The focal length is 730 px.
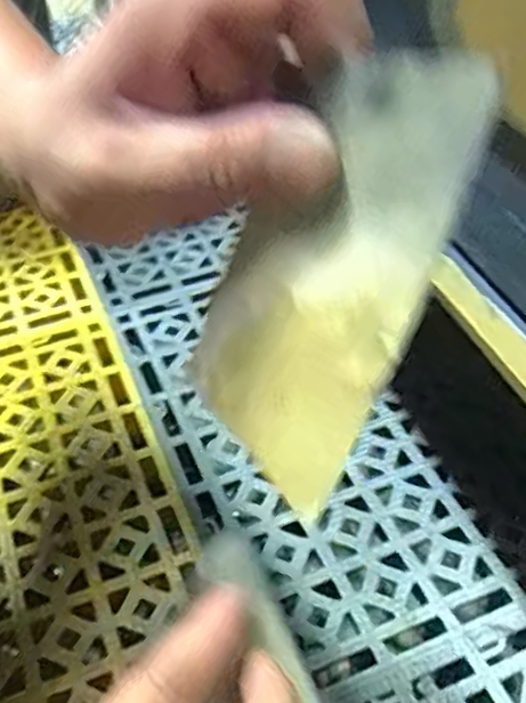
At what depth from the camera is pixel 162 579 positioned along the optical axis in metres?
0.487

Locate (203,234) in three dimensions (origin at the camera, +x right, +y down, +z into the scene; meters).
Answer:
(-0.062, -0.122, 0.759)

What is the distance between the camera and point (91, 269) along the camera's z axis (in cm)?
74.7

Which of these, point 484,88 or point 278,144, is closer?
point 484,88

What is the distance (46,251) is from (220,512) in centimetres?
38.1

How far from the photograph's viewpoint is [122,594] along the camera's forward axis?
48.1cm

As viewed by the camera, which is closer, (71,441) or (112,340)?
(71,441)

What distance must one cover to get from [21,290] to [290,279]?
557 millimetres

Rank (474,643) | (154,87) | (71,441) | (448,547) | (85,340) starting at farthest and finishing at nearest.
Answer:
(85,340) → (71,441) → (448,547) → (474,643) → (154,87)

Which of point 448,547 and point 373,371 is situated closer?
point 373,371

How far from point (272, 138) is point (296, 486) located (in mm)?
100

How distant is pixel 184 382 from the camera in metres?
0.615

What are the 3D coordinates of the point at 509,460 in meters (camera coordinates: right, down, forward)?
(0.187, 0.082, 0.553)

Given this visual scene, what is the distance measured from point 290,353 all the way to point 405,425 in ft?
1.236

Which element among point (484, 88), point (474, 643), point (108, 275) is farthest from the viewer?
point (108, 275)

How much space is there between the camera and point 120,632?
18.16 inches

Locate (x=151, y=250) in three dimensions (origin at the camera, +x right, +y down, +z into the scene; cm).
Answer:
(-11.5, -10.4, 75.0)

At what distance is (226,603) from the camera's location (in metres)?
0.258

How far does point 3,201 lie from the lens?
821mm

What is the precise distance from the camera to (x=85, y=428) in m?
0.586

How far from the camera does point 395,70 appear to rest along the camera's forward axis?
0.166 m

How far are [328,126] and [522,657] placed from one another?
1.249 ft

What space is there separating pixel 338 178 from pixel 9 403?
0.480 meters
